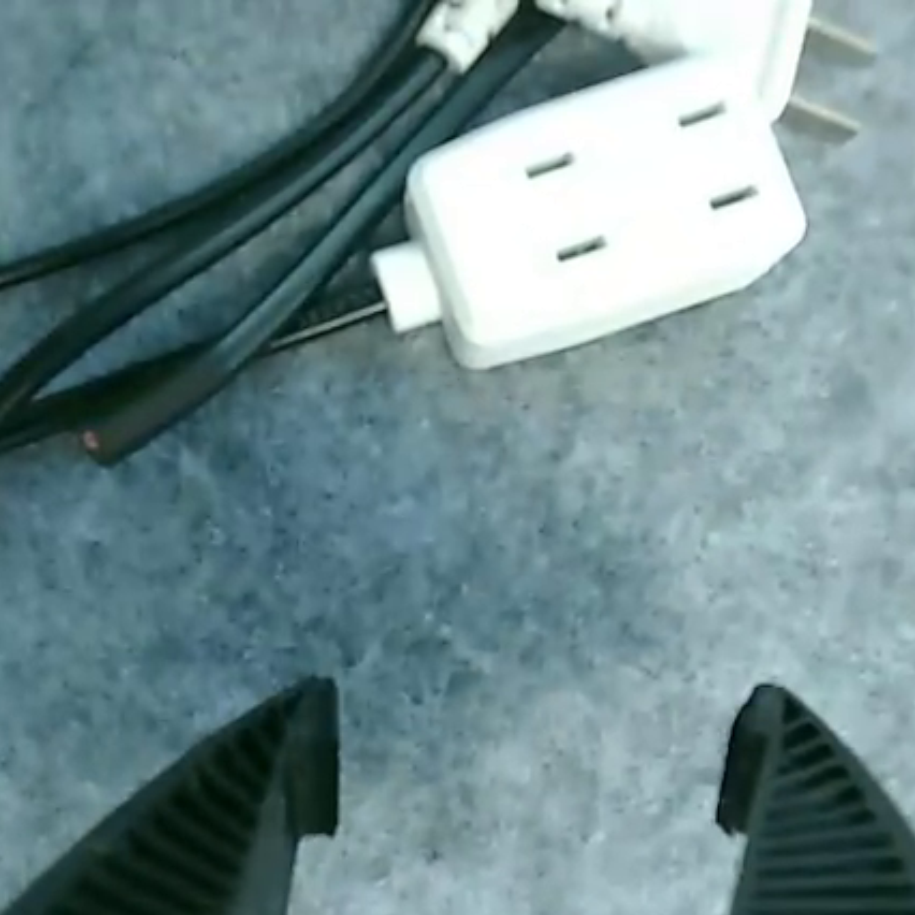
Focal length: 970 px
<question>Taking depth into account, what's the distance between the grey mat at <563, 540> and the triple socket at <593, 205> (m)? Digits only.</question>
<answer>0.048</answer>
<question>How wide does the triple socket at <593, 205> measure (m)? Digits only.</question>
<answer>0.033</answer>
<question>The grey mat at <563, 540> — depth (m)? Digits only.</question>
<answer>0.146</answer>
